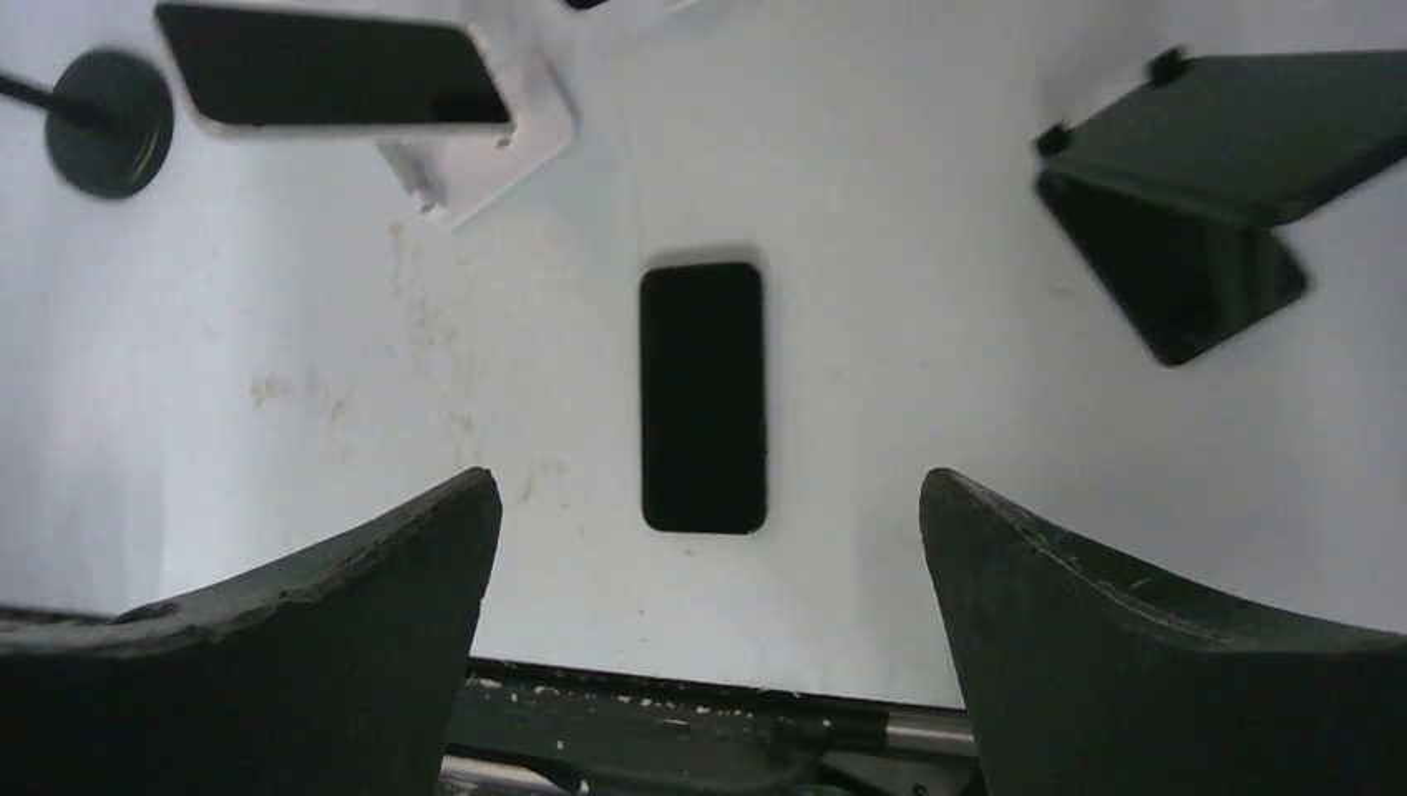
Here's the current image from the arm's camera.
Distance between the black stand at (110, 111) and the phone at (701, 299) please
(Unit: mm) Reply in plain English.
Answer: My estimate is 475 mm.
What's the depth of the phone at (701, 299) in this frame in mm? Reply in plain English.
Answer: Maybe 393 mm.
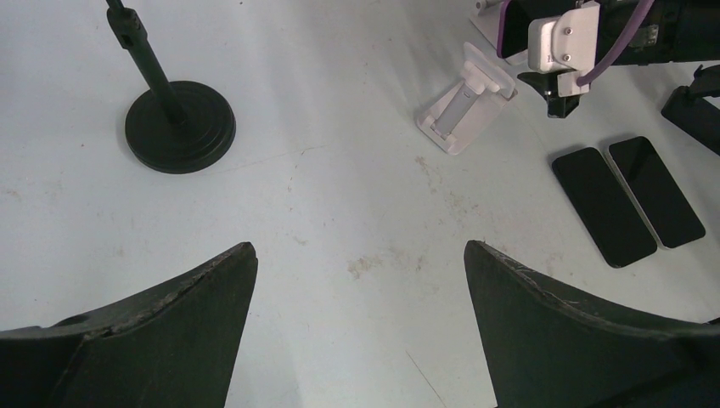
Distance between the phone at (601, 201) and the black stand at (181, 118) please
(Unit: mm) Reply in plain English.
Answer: My estimate is 494 mm.
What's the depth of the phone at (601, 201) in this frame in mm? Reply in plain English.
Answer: Maybe 441 mm.
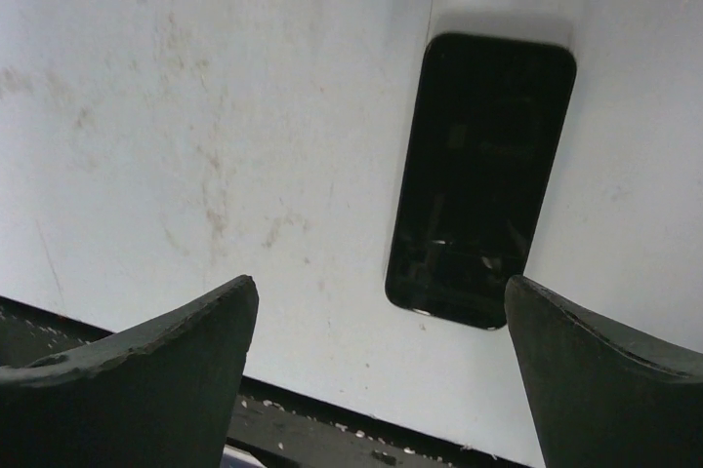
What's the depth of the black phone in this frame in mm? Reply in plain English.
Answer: Maybe 200 mm.
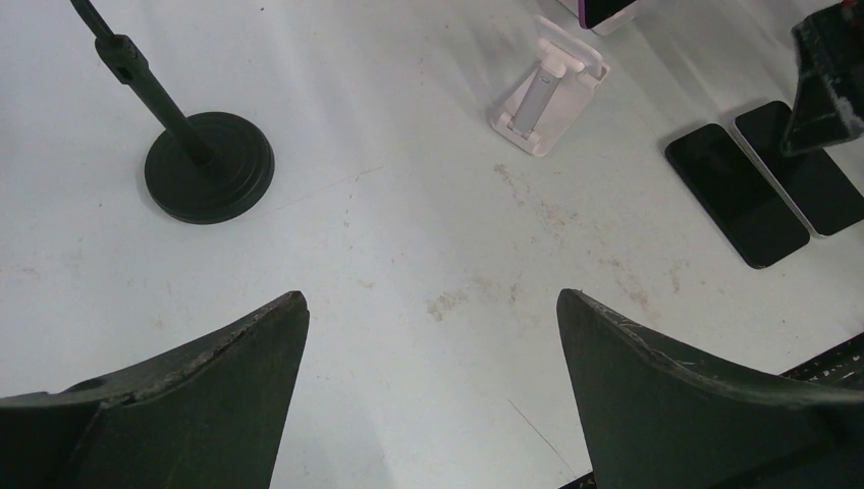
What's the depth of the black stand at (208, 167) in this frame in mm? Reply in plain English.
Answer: Maybe 391 mm.
